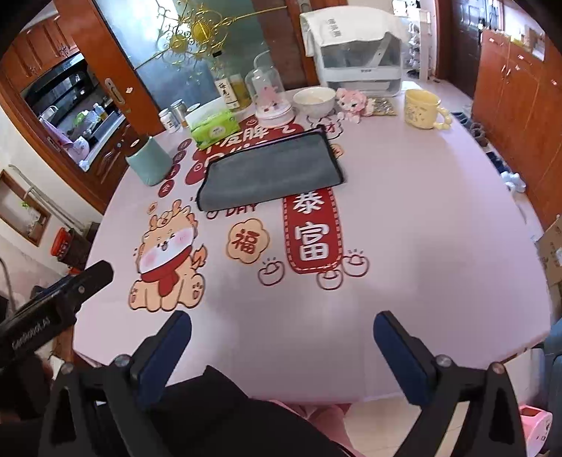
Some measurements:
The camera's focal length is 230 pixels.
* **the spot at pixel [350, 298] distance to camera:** 30.5 cm
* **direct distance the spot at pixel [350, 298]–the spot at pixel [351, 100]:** 46.4 cm
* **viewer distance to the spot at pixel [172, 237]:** 45.9 cm
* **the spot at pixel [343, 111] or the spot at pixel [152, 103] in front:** The spot at pixel [343, 111]
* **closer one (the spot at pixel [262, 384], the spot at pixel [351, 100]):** The spot at pixel [262, 384]
